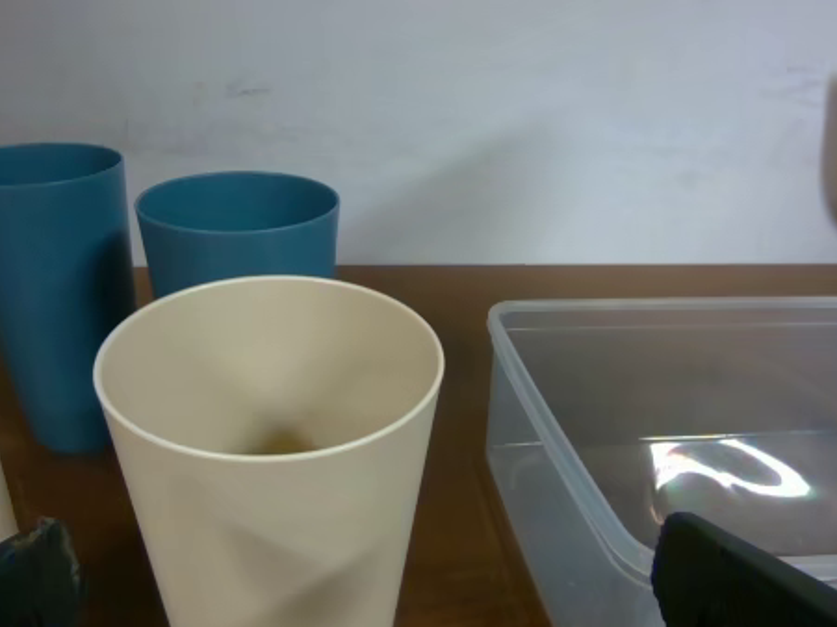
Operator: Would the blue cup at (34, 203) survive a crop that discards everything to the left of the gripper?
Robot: no
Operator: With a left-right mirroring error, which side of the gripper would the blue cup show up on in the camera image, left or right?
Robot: right
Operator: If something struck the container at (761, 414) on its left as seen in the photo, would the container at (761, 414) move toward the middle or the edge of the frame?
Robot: the edge
